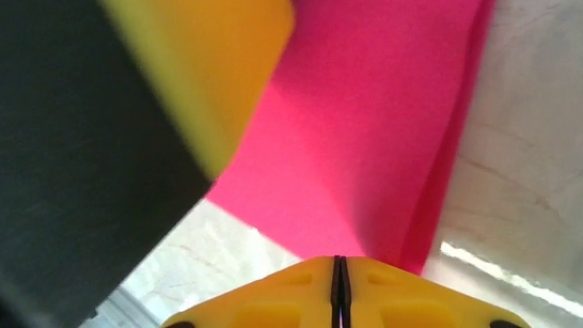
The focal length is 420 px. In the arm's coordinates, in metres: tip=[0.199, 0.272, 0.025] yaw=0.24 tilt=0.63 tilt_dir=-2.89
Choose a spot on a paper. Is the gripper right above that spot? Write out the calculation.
Paper: at (340, 170)
Spot straight below the gripper: (380, 233)
Error right in the picture ~ -0.012 m
Error up in the picture ~ 0.014 m
Picture right, in the arm's axes = (cos(yaw), sin(yaw)) = (cos(0.24), sin(0.24)) = (0.971, 0.238)
Picture up, in the arm's axes = (-sin(yaw), cos(yaw)) = (-0.238, 0.971)
Move = error right * picture right + error up * picture up = -0.012 * (0.971, 0.238) + 0.014 * (-0.238, 0.971) = (-0.015, 0.011) m
New position = tip + move = (0.199, 0.272) + (-0.015, 0.011) = (0.184, 0.283) m
Length of the move = sqrt((-0.015)**2 + 0.011**2) = 0.019 m
Lined up (within 0.02 m)? 0.019 < 0.02, so yes
